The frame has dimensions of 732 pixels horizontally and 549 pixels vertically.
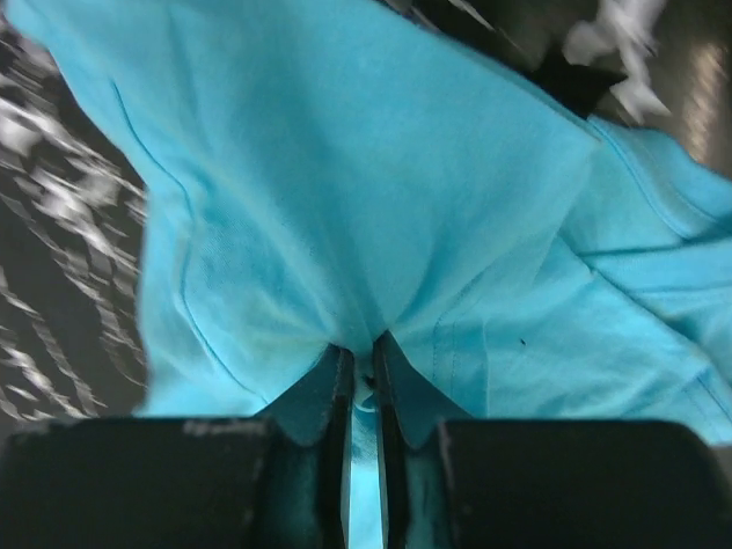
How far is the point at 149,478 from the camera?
0.031 meters

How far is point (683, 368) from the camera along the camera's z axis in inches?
5.46

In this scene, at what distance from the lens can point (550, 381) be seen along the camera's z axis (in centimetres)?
14.1

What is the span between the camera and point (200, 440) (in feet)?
0.108

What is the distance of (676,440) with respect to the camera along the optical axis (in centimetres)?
3.2

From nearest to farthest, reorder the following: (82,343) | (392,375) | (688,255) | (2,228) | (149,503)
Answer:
(149,503) → (392,375) → (688,255) → (2,228) → (82,343)

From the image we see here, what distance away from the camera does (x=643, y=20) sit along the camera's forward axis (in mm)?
131

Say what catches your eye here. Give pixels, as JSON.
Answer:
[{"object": "shirt", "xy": [342, 192]}]

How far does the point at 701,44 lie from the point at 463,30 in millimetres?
69

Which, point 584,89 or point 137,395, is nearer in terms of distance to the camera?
point 584,89

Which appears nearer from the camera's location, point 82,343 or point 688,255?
point 688,255

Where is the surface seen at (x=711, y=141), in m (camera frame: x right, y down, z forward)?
(0.111, -0.043, 0.144)

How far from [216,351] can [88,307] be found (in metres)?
0.117

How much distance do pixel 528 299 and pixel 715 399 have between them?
0.242 ft

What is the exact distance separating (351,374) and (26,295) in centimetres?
19.7

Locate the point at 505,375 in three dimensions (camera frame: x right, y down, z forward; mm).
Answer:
(43, 32, 140)

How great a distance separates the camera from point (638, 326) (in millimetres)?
135

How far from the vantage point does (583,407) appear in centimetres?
14.5
